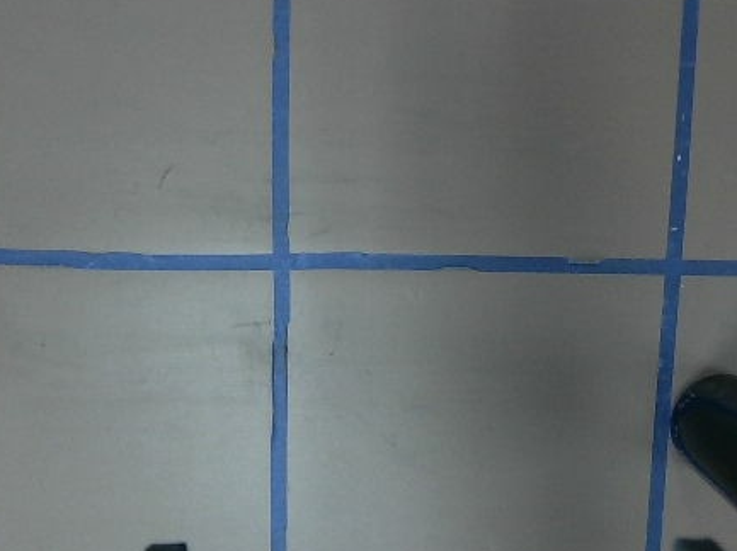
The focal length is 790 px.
1. Range to the surface at (9, 329)? (Unit: millimetres) No need to be exact.
485 millimetres
2. How far does the camera sit from the surface at (407, 485)? (Unit: millimetres) No need to be exact.
501 millimetres
3. What distance is the surface at (555, 531) from the camera at? (Unit: millimetres) No need to be exact.
507 millimetres
